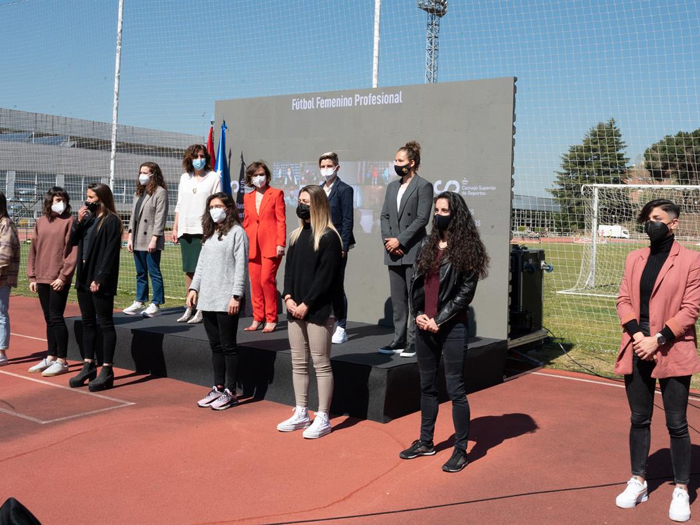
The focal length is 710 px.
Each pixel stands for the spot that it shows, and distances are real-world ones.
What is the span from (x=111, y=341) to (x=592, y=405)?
15.4 feet

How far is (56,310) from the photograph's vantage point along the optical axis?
24.8 ft

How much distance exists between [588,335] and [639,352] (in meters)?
7.23

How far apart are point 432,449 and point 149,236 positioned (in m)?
4.84

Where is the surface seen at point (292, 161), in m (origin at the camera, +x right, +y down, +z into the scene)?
(-0.78, -1.36, 9.60)

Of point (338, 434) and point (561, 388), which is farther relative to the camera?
point (561, 388)

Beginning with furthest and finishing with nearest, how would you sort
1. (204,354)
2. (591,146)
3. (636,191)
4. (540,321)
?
(636,191) → (591,146) → (540,321) → (204,354)

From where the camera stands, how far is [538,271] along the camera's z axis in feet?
30.0

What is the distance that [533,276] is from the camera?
9063 mm

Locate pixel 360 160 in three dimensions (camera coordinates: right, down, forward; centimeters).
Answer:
(13, -129, 899)

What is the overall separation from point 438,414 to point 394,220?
6.18ft

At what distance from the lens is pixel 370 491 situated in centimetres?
449

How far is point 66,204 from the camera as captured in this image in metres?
7.57

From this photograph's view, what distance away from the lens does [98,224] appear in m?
6.96

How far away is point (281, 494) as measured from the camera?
14.4 feet

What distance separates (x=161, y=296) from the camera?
8.74 meters

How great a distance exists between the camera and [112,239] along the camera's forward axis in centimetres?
692

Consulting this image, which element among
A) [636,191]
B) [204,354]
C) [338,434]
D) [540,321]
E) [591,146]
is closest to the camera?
[338,434]

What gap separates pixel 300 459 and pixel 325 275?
4.53ft

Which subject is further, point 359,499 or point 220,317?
point 220,317

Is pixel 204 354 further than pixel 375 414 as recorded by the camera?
Yes

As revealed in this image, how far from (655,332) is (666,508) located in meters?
1.06

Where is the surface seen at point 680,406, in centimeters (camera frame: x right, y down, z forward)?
(192, 84, 418)
